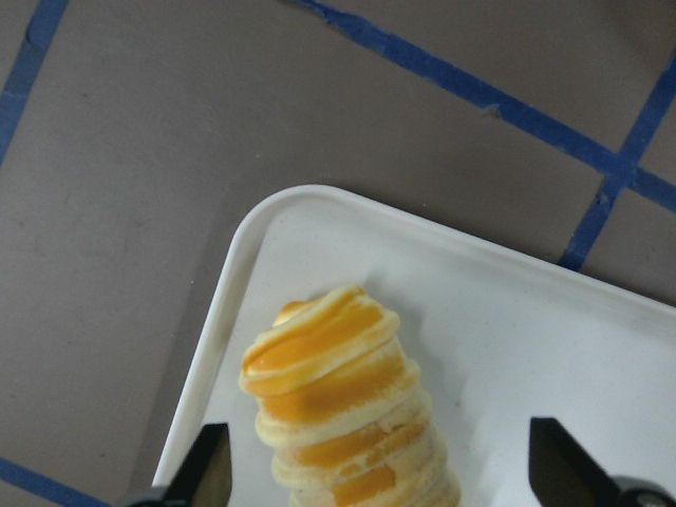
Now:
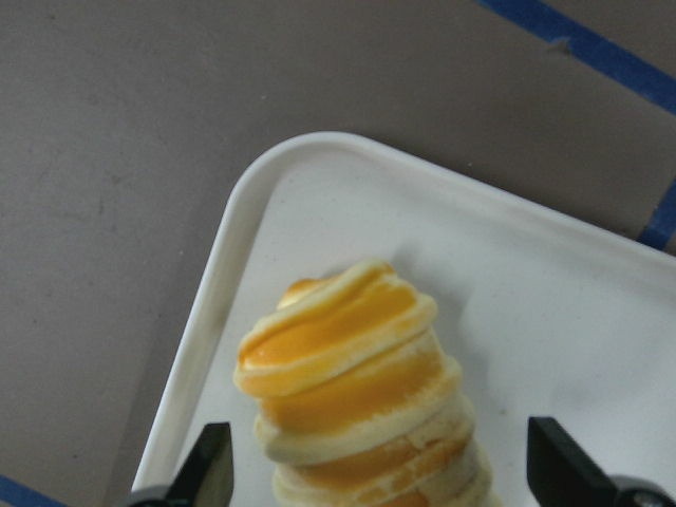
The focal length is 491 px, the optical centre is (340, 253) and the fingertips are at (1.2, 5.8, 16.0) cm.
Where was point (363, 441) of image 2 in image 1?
[342, 427]
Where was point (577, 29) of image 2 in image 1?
[504, 98]
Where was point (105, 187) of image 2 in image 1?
[128, 230]
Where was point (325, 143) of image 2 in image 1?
[308, 193]
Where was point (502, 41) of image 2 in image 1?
[446, 109]
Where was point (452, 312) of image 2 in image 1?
[414, 323]
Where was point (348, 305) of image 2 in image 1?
[329, 322]
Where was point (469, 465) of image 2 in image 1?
[427, 445]
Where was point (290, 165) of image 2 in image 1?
[280, 210]
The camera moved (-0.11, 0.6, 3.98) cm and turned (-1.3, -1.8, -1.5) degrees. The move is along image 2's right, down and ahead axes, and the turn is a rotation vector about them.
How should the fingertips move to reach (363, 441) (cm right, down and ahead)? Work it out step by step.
Match in image 1: (342, 427)
Lens distortion: small
Corrected for the turn = (342, 427) rotated by (1.3, 1.8, 1.5) degrees = (353, 415)
Disparity in y = 415 - 441 = -26 px
Pixels from centre = 415 - 253 = 162 px
Depth = (focal length · move down - pixels from centre · move ahead) / disparity = (491 · 0.6 - 162 · 3.98) / (-26) = (294.6 - 644.76) / (-26) = -350.16 / (-26) = 13.5 cm
Right of the camera = (x - centre x) · depth / focal length = (363 - 340) · 13.5 / 491 = 0.6 cm
Down from the camera = (y - centre y) · depth / focal length = (441 - 253) · 13.5 / 491 = 5.2 cm
Offset = (right, down, depth) - fingertips = (0.6, 5.2, 13.5) - (1.2, 5.8, 16.0) = (-0.6, -0.6, -2.5) cm
Would closing now pinch that exact spot? yes
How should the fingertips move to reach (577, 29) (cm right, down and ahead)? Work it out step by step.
Match in image 1: (504, 98)
Lens distortion: small
Corrected for the turn = (504, 98) rotated by (1.3, 1.8, 1.5) degrees = (527, 88)
Disparity in y = 88 - 29 = 59 px
Pixels from centre = 88 - 253 = -165 px
Depth = (focal length · move down - pixels from centre · move ahead) / disparity = (491 · 0.6 - (-165) · 3.98) / 59 = (294.6 - (-656.7)) / 59 = 951.3 / 59 = 16.1 cm
Right of the camera = (x - centre x) · depth / focal length = (577 - 340) · 16.1 / 491 = 7.8 cm
Down from the camera = (y - centre y) · depth / focal length = (29 - 253) · 16.1 / 491 = -7.3 cm
Offset = (right, down, depth) - fingertips = (7.8, -7.3, 16.1) - (1.2, 5.8, 16.0) = (6.6, -13.1, 0.1) cm
Would closing now pinch that exact spot? no
